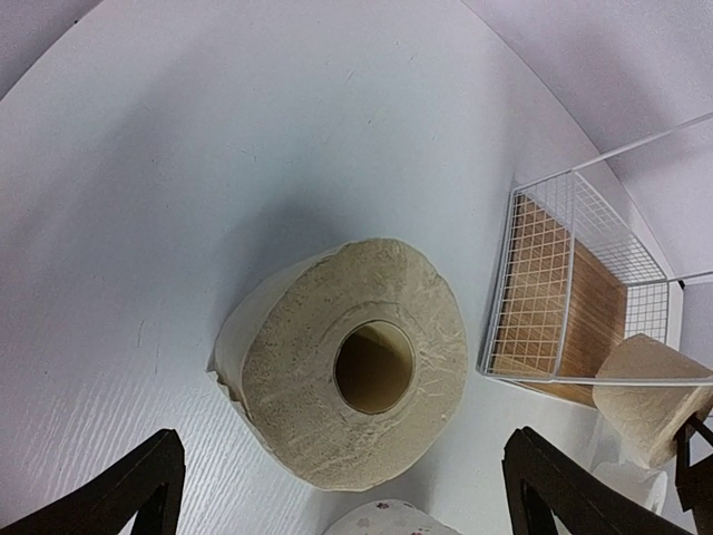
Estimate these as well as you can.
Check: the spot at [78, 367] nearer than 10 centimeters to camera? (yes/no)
No
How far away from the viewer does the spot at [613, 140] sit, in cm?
50.7
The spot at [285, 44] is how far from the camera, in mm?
285
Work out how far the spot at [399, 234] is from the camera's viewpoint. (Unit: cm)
30.4
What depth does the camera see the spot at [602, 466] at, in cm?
40.3
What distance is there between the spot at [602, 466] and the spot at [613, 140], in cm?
51.3
